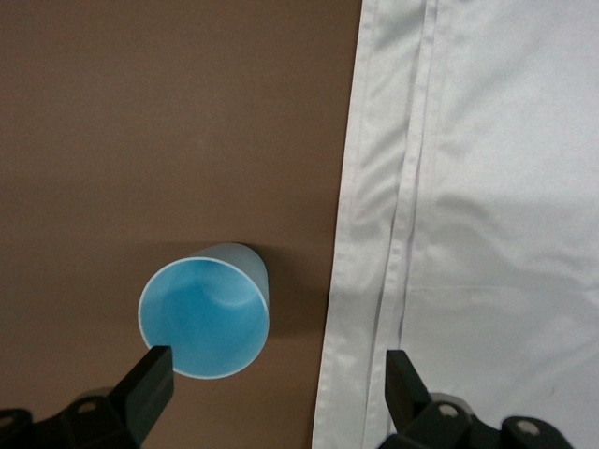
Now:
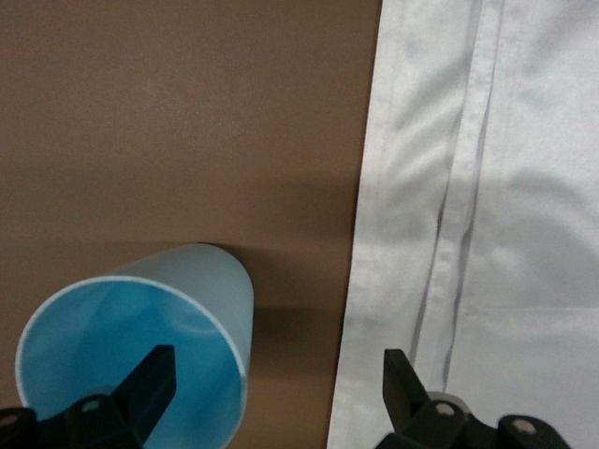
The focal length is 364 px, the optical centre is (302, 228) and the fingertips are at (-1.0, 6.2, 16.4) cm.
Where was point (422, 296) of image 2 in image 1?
[382, 279]
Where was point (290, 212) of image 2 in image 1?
[293, 221]
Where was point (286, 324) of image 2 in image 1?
[290, 298]
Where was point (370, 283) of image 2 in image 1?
[346, 270]
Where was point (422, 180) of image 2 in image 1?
[380, 200]
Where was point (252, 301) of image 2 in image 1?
[267, 281]
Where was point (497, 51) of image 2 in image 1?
[425, 119]
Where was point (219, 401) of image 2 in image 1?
[249, 340]
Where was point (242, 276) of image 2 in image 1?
[261, 265]
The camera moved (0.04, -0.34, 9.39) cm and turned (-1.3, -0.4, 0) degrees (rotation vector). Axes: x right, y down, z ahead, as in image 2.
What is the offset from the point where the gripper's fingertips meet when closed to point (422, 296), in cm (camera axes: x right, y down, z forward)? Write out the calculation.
In image 1: (382, 279)
Lens distortion: small
Corrected for the turn = (382, 279) rotated by (1.3, 0.4, 0) degrees = (384, 271)
Parallax in x = 384 - 422 = -38 px
Pixels from centre = 384 - 302 = 82 px
Depth = (focal length × move right - pixels from centre × move ahead) / parallax = (364 × 0.04 - 82 × 9.39) / (-38) = (14.56 - 769.98) / (-38) = -755.42 / (-38) = 19.9 cm
Right of the camera = (x - centre x) × depth / focal length = (422 - 302) × 19.9 / 364 = 6.6 cm
Down from the camera = (y - centre y) × depth / focal length = (296 - 228) × 19.9 / 364 = 3.7 cm
From the fingertips = (right, down, depth) - fingertips = (6.6, 3.7, 19.9) - (-1.0, 6.2, 16.4) = (7.6, -2.5, 3.5) cm
Between the fingers? no
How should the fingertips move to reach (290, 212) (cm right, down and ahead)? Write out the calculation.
In image 1: (293, 221)
Lens distortion: small
Corrected for the turn = (293, 221) rotated by (1.3, 0.4, 0) degrees = (296, 213)
Parallax in x = 296 - 290 = 6 px, too small to triangulate
Depth ≈ 18.9 cm
Right of the camera = (x - centre x) × depth / focal length = (290 - 302) × 18.9 / 364 = -0.6 cm
Down from the camera = (y - centre y) × depth / focal length = (212 - 228) × 18.9 / 364 = -0.8 cm
From the fingertips = (right, down, depth) - fingertips = (-0.6, -0.8, 18.9) - (-1.0, 6.2, 16.4) = (0.4, -7.0, 2.5) cm
Between the fingers? no
